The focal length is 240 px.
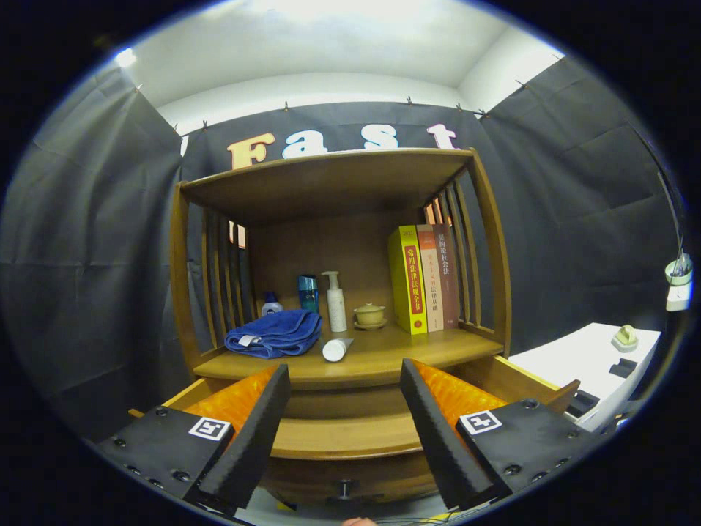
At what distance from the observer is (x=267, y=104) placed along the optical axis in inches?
49.05

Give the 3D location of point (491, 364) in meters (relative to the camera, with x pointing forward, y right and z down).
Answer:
(0.409, 0.309, 0.246)

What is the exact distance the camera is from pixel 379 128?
115.9 centimetres

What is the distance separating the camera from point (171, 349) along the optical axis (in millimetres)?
792

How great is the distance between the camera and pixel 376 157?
0.464m

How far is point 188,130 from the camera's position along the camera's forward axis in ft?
3.948

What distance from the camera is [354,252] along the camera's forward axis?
83.4cm

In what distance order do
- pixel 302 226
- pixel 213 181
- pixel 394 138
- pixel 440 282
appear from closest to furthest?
pixel 213 181 → pixel 440 282 → pixel 302 226 → pixel 394 138

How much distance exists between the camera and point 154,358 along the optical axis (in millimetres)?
736

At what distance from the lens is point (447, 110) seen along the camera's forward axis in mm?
1185

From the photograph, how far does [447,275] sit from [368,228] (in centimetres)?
34.0

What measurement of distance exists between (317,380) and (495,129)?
5.979 feet

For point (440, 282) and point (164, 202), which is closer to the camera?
point (440, 282)

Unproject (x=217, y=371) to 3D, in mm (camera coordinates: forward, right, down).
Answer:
(395, -277, 257)

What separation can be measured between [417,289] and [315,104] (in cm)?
143.4

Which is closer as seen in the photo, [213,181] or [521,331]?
[213,181]

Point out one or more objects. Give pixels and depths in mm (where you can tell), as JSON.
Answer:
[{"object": "white pump bottle", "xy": [335, 301], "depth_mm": 734}, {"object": "white tube", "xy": [335, 349], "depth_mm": 473}, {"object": "teal bottle", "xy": [308, 291], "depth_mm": 752}, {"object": "small lidded cup", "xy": [371, 315], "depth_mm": 710}, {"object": "white table", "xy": [571, 362]}, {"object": "small blue bottle", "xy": [271, 303]}]

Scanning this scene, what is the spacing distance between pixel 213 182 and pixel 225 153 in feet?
3.328
